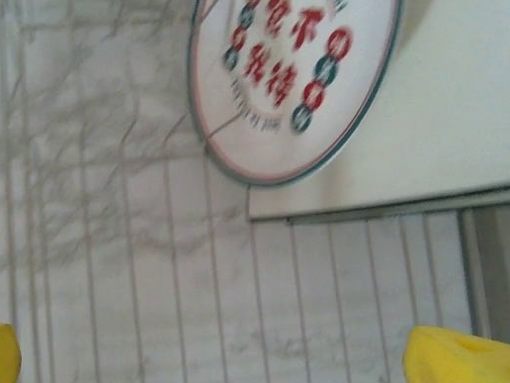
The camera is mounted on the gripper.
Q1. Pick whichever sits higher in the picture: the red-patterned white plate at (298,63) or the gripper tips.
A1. the red-patterned white plate at (298,63)

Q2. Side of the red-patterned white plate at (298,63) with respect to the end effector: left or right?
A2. right

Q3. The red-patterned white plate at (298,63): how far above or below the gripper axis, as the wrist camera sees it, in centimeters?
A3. 4.7 up

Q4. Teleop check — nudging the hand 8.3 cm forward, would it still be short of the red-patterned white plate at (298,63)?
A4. yep

